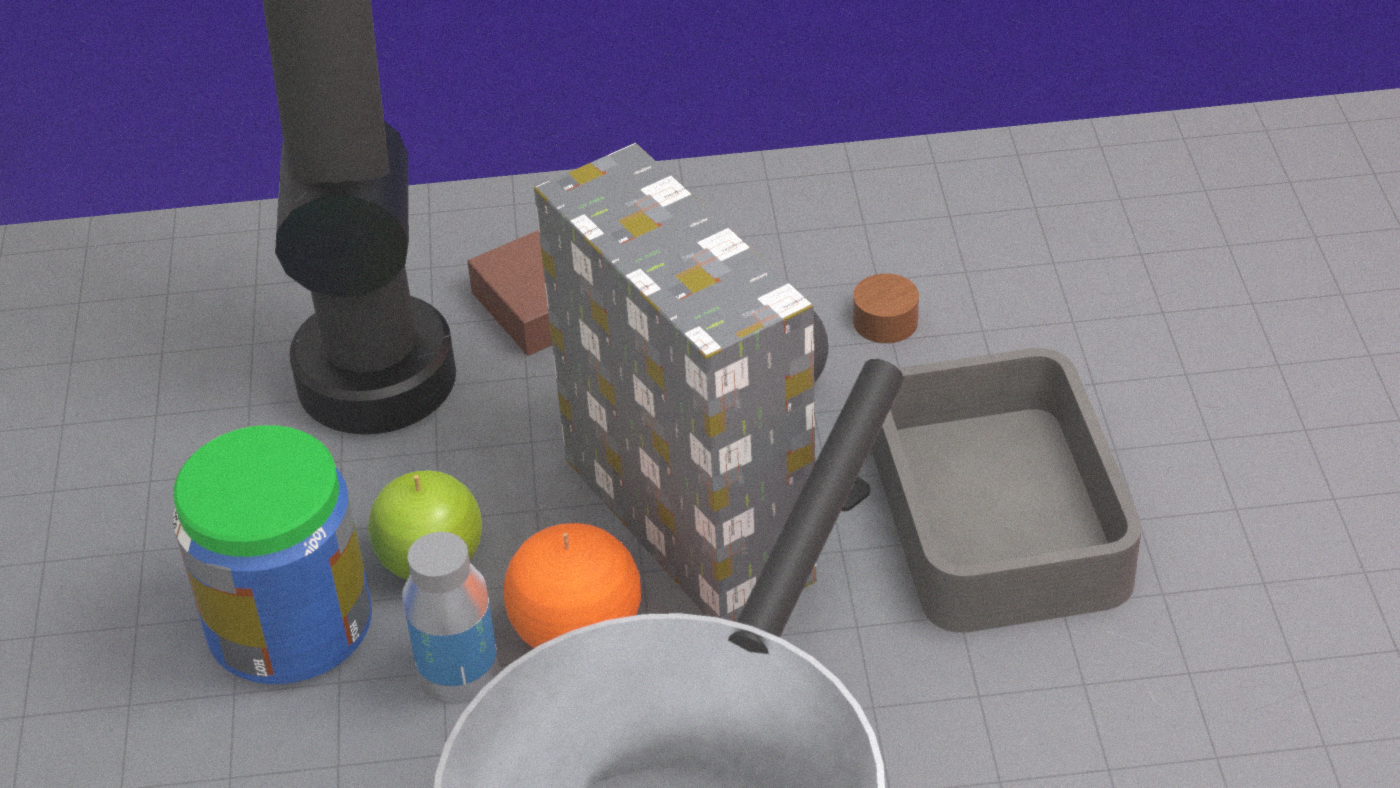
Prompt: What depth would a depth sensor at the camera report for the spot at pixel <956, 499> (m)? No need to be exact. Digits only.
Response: 1.3

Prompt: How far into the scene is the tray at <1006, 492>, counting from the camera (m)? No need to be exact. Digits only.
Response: 1.3

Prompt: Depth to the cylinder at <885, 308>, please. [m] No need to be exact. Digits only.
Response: 1.4

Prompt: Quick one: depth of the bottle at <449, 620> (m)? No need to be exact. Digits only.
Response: 1.2

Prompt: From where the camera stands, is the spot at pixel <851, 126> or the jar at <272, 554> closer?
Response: jar at <272, 554>

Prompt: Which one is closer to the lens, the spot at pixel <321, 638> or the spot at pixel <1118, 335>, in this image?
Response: spot at pixel <321, 638>

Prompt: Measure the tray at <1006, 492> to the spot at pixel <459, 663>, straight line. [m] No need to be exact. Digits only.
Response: 0.3

